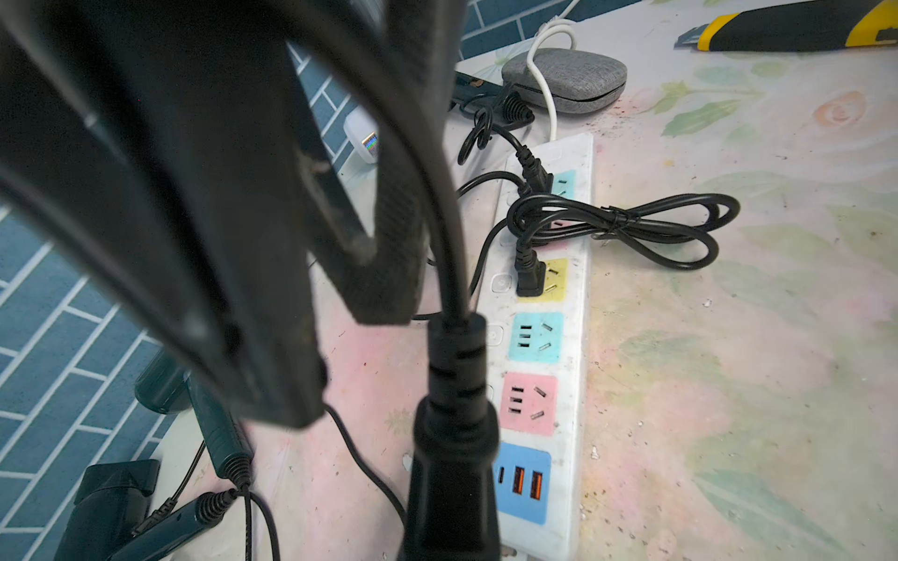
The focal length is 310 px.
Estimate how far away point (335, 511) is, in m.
0.254
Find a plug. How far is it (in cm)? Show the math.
Pixel: (528, 265)
Edge pixels: (527, 296), (531, 248)
Apparent span = √((531 − 527)² + (296 − 248)²) = 48 px
Real span ≈ 3.2 cm
Distance from the camera = focal length × real span ÷ apparent span = 310 × 3.2 ÷ 48 = 20.7 cm
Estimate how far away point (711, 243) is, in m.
0.189
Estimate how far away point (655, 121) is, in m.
0.279
